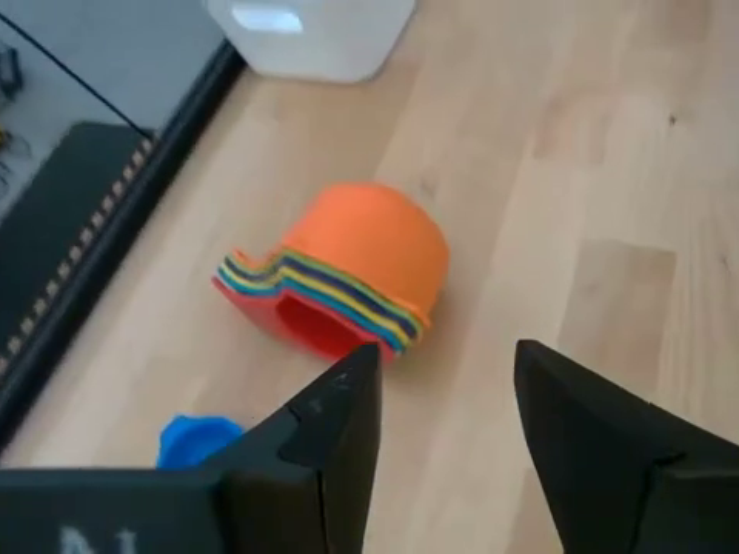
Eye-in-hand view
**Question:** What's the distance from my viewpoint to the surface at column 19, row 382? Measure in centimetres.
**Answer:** approximately 32.3 centimetres

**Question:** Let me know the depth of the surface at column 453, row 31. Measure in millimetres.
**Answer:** approximately 379 millimetres

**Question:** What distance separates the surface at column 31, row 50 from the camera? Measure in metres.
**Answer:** approximately 2.439 metres

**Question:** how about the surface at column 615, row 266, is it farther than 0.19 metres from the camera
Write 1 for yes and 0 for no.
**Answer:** 1

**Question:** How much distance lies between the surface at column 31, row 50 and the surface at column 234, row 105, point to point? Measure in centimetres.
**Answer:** approximately 266.8 centimetres

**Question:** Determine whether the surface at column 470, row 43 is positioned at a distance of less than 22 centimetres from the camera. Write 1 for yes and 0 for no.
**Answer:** 0

